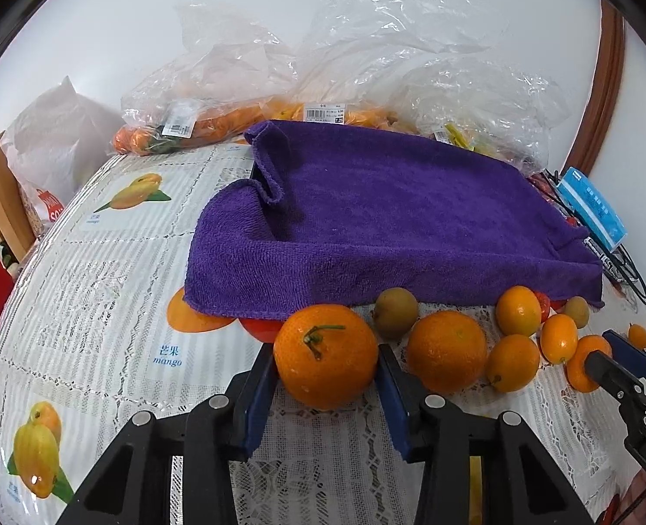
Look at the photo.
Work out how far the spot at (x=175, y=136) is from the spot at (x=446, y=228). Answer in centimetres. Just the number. 29.8
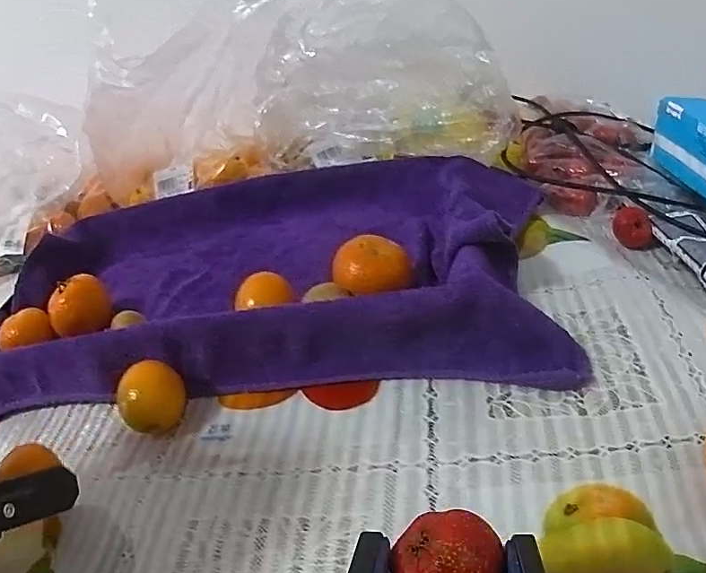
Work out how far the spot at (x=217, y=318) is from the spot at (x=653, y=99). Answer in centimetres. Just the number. 51.2
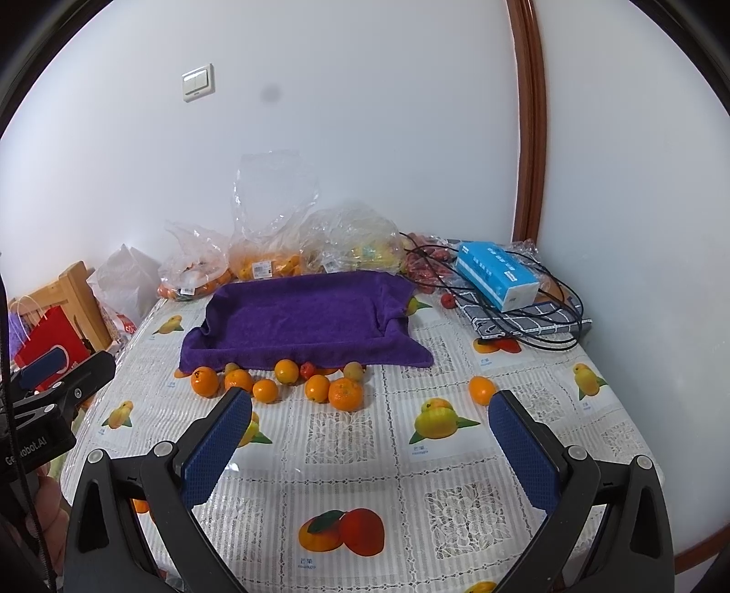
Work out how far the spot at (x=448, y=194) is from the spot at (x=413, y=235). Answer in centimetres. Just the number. 14.0
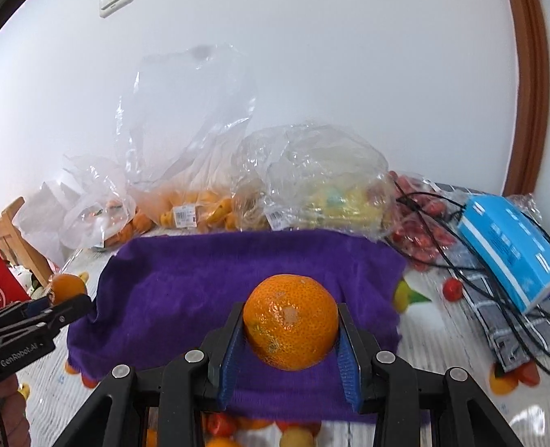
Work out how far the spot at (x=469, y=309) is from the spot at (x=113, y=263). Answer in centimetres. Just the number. 45.3
